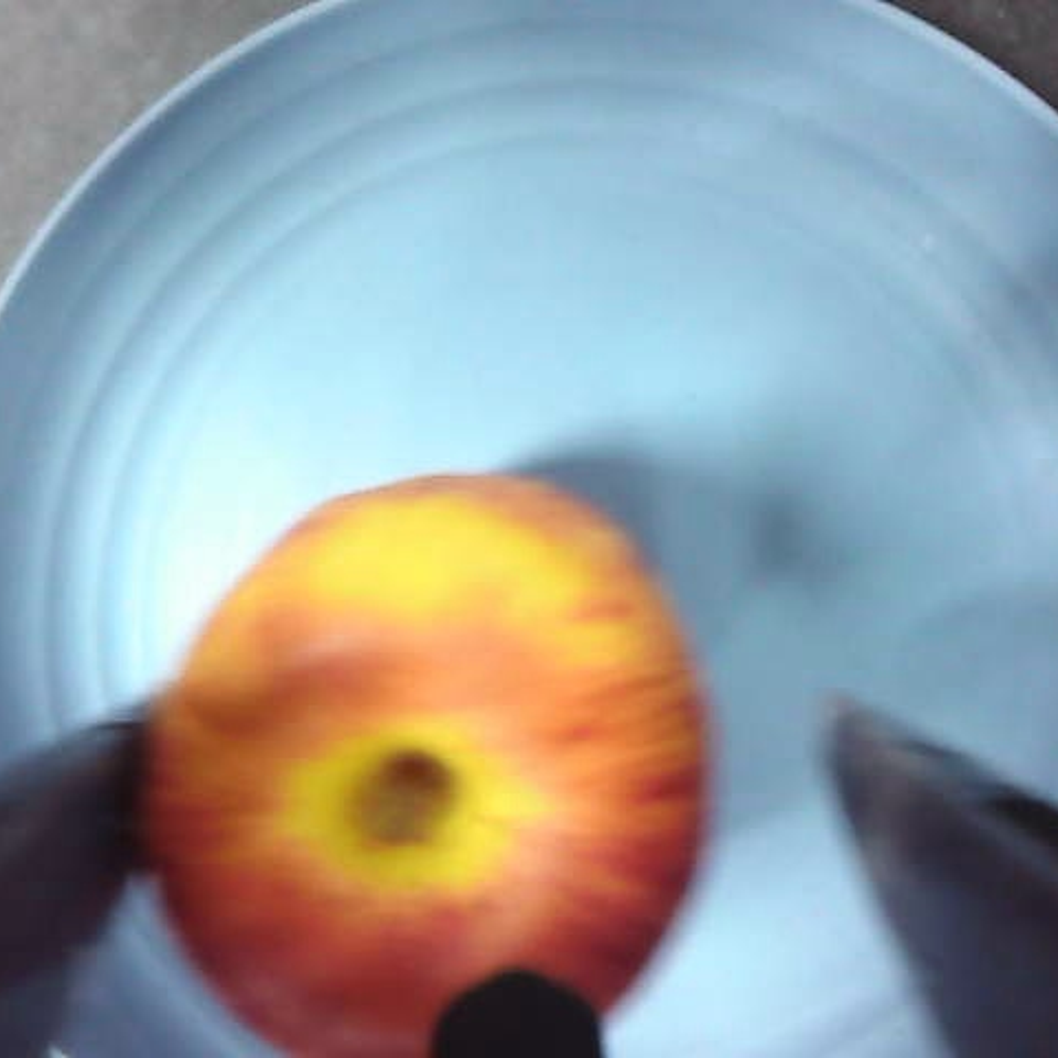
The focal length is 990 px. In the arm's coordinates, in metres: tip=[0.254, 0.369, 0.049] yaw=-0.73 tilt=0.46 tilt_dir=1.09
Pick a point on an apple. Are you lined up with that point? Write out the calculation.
Apple: at (430, 862)
Spot straight below the gripper: (501, 717)
Error right in the image ≈ -0.003 m
Error up in the image ≈ -0.011 m
Image right, in the arm's axes = (cos(yaw), sin(yaw)) = (cos(-0.73), sin(-0.73)) = (0.745, -0.667)
Image up, in the arm's axes = (-sin(yaw), cos(yaw)) = (0.667, 0.745)
Move = error right * image right + error up * image up = -0.003 * (0.745, -0.667) + (-0.011) * (0.667, 0.745) = (-0.010, -0.006) m
Target = tip + move = (0.254, 0.369) + (-0.010, -0.006) = (0.244, 0.363) m
Distance to move = sqrt((-0.010)^2 + (-0.006)^2) = 0.012 m
Lined up (within 0.02 m)? 0.012 < 0.02, so yes
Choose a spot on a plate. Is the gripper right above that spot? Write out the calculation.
Plate: at (552, 289)
Spot straight below the gripper: (501, 717)
Error right in the image ≈ 0.005 m
Error up in the image ≈ 0.066 m
Image right, in the arm's axes = (cos(yaw), sin(yaw)) = (cos(-0.73), sin(-0.73)) = (0.745, -0.667)
Image up, in the arm's axes = (-sin(yaw), cos(yaw)) = (0.667, 0.745)
Move = error right * image right + error up * image up = 0.005 * (0.745, -0.667) + 0.066 * (0.667, 0.745) = (0.048, 0.046) m
Target = tip + move = (0.254, 0.369) + (0.048, 0.046) = (0.302, 0.415) m
Distance to move = sqrt(0.048^2 + 0.046^2) = 0.066 m
Lined up (within 0.02 m)? 0.066 >= 0.02, so no
